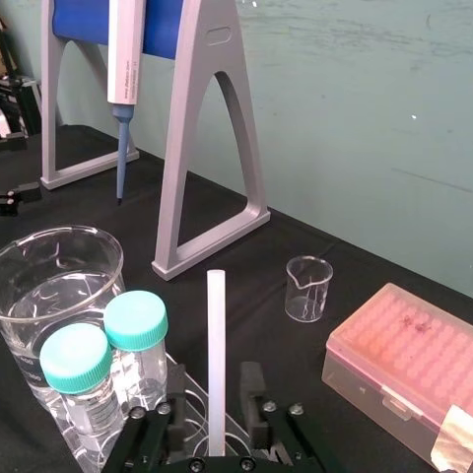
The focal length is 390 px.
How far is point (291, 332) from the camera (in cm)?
34.5
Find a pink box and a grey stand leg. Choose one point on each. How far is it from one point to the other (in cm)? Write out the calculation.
Pink box: at (404, 360), depth ≈ 25.8 cm
Grey stand leg: at (211, 41), depth ≈ 31.4 cm
Offset across the image ≈ 27.3 cm
Depth offset = 31.4 − 25.8 = 5.6 cm
Distance = √(offset across the image² + depth offset²) = √(27.3² + 5.6²) = 27.9 cm
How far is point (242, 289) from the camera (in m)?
0.393
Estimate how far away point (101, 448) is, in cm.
22.4
